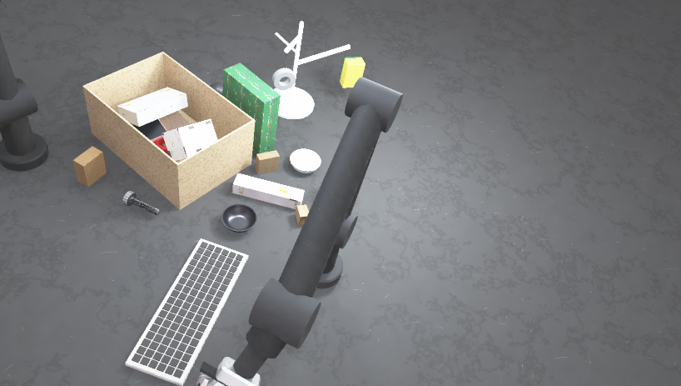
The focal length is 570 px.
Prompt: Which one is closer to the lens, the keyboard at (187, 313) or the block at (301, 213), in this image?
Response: The keyboard.

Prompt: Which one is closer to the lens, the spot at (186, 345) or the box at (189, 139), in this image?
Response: The spot at (186, 345).

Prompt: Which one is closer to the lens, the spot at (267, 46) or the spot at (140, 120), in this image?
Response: The spot at (140, 120).

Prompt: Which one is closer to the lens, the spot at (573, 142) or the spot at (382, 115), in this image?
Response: The spot at (382, 115).

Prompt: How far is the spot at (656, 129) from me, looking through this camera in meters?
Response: Approx. 2.15 meters.

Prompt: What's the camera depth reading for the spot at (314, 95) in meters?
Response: Approx. 1.93 meters.

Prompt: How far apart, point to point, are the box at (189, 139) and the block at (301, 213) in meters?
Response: Approx. 0.35 meters.

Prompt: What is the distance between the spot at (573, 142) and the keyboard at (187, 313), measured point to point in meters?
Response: Approx. 1.43 meters.

